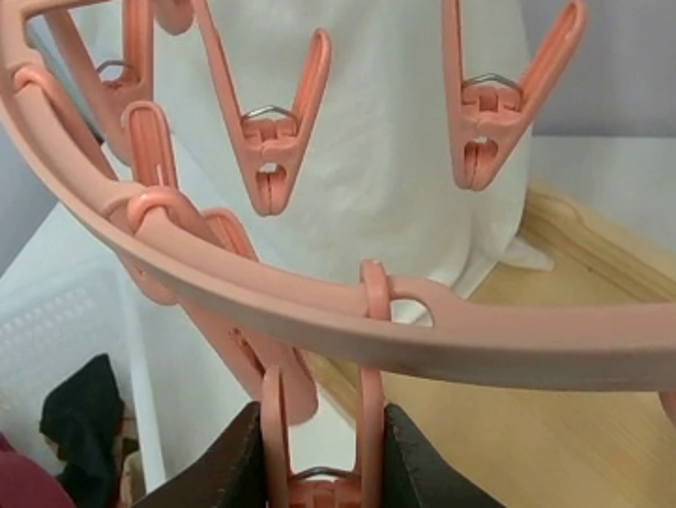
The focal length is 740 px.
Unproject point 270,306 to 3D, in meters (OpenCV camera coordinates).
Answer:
(-0.010, 0.008, 0.107)

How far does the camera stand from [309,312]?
0.345ft

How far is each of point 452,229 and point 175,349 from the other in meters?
0.286

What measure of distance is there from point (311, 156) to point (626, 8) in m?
0.297

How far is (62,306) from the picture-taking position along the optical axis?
0.641 metres

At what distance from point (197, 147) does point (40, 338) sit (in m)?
0.290

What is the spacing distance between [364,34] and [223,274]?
36.6cm

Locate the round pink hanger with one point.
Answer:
[476,338]

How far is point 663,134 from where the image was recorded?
0.664 m

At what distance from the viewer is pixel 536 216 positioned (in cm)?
59.3

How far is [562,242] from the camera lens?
58.6 cm

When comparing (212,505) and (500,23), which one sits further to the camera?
(500,23)

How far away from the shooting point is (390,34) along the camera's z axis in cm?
45.3

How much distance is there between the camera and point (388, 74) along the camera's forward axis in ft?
1.532

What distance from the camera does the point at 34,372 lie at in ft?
2.166

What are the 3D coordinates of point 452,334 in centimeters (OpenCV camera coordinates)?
(1.5, 1.1, 9.8)

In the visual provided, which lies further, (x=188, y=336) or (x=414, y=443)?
(x=188, y=336)

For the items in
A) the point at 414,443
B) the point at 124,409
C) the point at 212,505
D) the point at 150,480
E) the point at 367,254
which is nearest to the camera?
the point at 212,505
